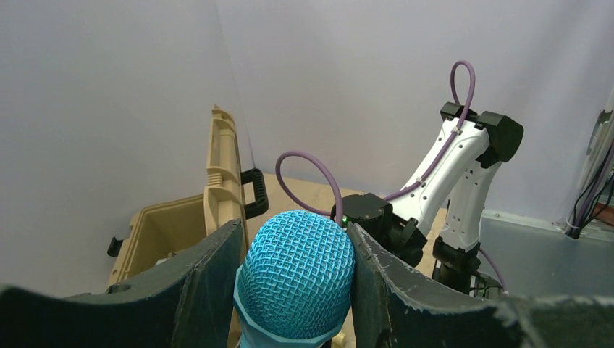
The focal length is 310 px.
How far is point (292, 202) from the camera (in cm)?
106.1
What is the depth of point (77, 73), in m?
0.658
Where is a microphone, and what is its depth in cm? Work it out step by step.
Pixel: (295, 272)
Edges: (235, 279), (352, 279)
Apparent size = 352 - 235 = 117 px
True size ≈ 4.3 cm
Depth = focal length × true size / apparent size = 310 × 4.3 / 117 = 11.4 cm
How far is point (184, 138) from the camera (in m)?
0.933
